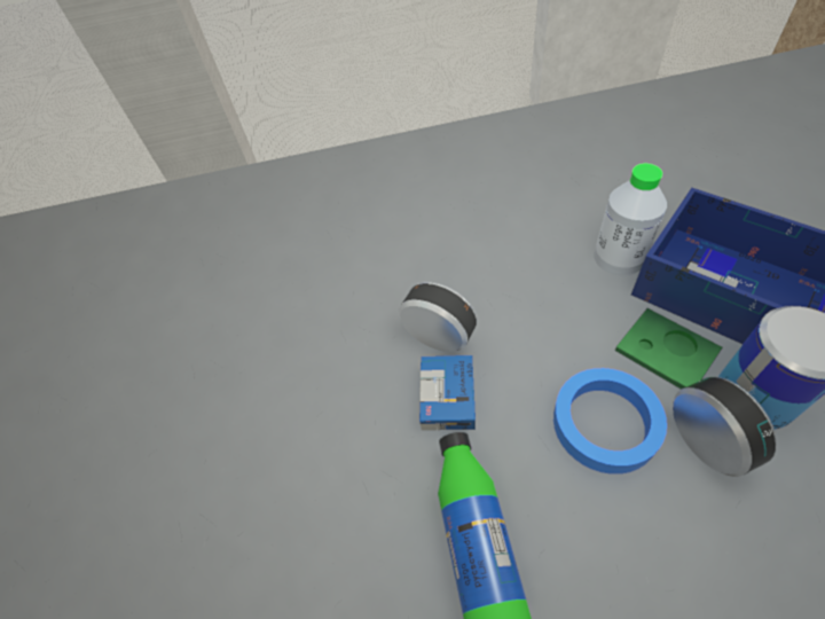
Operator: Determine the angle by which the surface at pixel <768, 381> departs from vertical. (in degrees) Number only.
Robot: 0
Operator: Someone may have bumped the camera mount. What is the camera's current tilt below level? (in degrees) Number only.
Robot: 53
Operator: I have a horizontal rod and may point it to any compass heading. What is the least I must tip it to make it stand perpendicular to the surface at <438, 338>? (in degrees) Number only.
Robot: 0
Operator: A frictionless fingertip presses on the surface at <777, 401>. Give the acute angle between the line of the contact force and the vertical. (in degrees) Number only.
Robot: 90
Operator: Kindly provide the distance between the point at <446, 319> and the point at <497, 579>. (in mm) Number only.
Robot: 241
